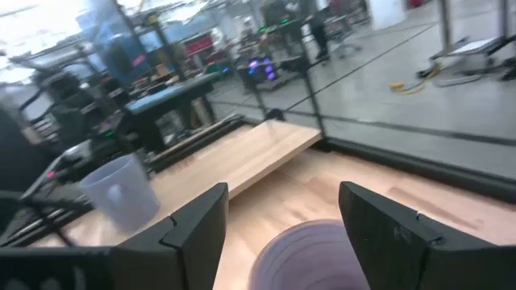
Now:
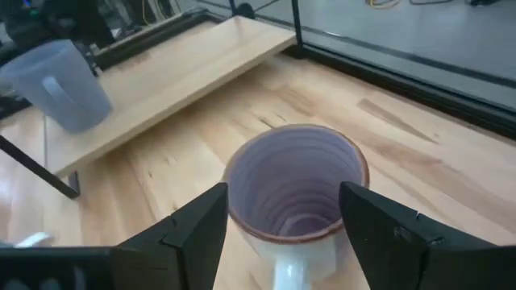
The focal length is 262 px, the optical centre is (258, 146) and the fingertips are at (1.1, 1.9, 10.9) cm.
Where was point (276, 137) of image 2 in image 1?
[304, 230]
